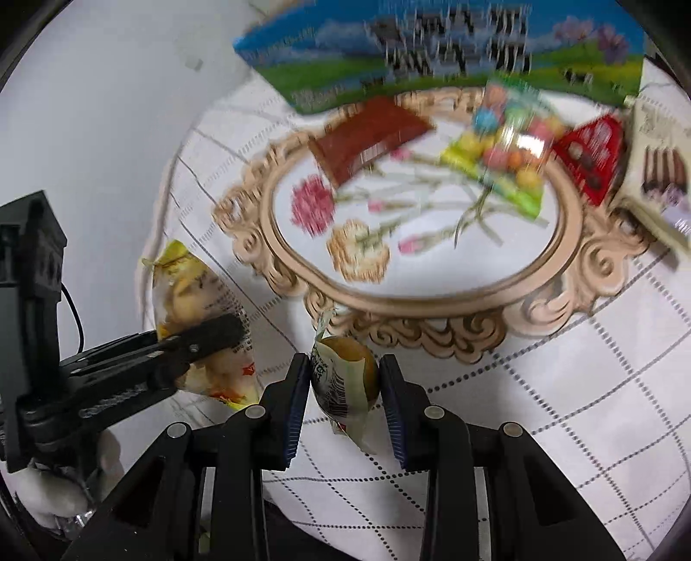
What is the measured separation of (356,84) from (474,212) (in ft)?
0.528

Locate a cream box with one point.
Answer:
(656,164)

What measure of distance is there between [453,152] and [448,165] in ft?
0.038

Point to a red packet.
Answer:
(591,150)

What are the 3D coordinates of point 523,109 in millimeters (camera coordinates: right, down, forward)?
(135, -136, 130)

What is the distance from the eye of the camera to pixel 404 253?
0.573 ft

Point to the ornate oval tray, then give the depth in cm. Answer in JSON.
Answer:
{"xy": [432, 302], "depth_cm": 16.4}

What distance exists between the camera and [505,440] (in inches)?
2.13

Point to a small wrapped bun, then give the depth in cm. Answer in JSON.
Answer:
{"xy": [346, 375], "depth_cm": 9.8}

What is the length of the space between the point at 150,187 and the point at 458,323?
61.7cm

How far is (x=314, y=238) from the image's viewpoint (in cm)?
21.3

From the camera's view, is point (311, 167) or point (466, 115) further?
point (311, 167)

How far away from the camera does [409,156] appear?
172 millimetres

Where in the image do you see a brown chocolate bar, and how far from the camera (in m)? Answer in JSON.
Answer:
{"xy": [367, 133], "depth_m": 0.190}

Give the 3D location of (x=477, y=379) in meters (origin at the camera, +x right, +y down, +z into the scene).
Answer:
(0.083, 0.055, 0.145)

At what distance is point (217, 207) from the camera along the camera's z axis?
272mm

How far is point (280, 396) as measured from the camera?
0.084 m

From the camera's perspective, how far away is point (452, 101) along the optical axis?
0.521 ft

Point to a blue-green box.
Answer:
(432, 55)

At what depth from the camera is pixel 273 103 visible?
251mm

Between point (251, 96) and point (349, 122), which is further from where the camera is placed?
point (251, 96)

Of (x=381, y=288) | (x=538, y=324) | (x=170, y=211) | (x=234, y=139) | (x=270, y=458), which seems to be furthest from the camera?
(x=170, y=211)

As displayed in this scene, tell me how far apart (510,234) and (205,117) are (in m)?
0.490
